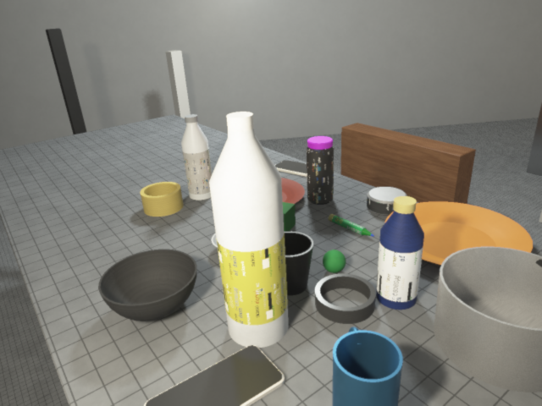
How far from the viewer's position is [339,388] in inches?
16.26

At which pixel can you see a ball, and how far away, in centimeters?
(334, 261), 69.0 centimeters

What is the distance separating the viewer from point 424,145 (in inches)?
85.12

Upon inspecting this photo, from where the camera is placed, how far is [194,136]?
3.152ft

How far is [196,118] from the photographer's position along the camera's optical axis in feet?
3.150

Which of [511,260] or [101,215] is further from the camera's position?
[101,215]

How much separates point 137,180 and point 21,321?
1112mm

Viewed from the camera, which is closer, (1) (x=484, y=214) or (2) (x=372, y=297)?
(2) (x=372, y=297)

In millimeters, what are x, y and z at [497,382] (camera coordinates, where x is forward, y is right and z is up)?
(487, 266, -212)

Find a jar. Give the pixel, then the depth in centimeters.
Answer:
(320,170), 91.6 centimeters

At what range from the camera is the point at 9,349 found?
1647 millimetres

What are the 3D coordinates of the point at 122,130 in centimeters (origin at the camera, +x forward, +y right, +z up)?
(167.9, -60.3, 29.4)

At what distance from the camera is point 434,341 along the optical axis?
559mm

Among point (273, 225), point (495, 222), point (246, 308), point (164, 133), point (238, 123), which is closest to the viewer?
point (238, 123)

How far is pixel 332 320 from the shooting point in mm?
604

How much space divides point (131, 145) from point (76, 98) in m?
0.443

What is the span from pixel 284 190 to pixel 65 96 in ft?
3.825

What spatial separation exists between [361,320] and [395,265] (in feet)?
0.310

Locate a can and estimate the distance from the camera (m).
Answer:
[383,200], 0.882 m

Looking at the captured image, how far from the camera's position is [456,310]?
0.497 meters
